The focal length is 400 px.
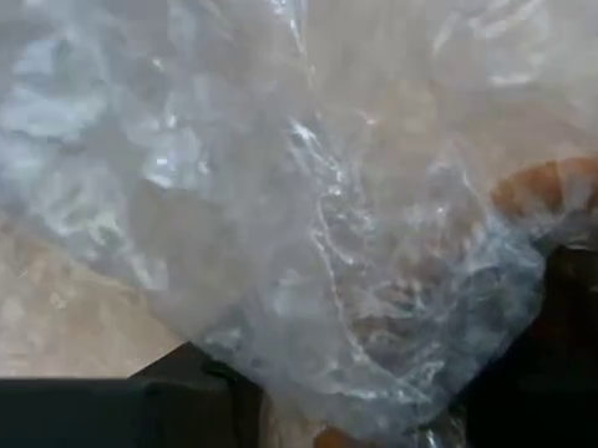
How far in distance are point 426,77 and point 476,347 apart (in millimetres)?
111

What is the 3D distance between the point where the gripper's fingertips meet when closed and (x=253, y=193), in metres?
0.061

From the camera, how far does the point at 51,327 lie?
0.154 m

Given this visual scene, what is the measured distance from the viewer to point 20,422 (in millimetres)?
35

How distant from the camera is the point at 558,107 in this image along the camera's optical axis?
141 millimetres

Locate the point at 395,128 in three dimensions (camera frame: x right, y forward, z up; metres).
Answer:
(0.036, 0.148, 0.035)

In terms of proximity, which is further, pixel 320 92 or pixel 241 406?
pixel 320 92

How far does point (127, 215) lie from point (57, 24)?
84mm

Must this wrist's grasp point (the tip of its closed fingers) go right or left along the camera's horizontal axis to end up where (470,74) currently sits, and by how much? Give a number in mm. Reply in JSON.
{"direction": "right", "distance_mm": 50}

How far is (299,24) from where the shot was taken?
15.3cm

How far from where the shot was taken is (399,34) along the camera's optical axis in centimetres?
14.9

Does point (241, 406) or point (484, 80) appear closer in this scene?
point (241, 406)

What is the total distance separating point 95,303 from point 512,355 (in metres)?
0.143

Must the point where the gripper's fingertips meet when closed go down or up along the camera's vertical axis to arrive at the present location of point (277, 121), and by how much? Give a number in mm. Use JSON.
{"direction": "up", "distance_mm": 59}

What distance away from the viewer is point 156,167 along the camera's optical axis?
0.525ft

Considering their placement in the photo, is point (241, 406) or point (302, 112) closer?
point (241, 406)

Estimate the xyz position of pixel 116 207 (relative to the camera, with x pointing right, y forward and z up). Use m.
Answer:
(-0.072, 0.161, 0.007)

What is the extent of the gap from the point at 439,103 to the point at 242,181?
79mm

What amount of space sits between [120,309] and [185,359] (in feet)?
0.334

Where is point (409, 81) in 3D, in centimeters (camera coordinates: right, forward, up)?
(4.1, 14.9, 5.3)

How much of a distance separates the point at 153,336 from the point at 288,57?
0.382 ft

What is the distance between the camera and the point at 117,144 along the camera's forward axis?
6.43 inches

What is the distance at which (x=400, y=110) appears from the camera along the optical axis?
0.149 m

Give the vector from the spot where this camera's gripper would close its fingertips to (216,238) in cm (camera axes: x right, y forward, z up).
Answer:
(-4.4, 4.4, 1.5)

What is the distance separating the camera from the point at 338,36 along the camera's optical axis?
0.152 metres
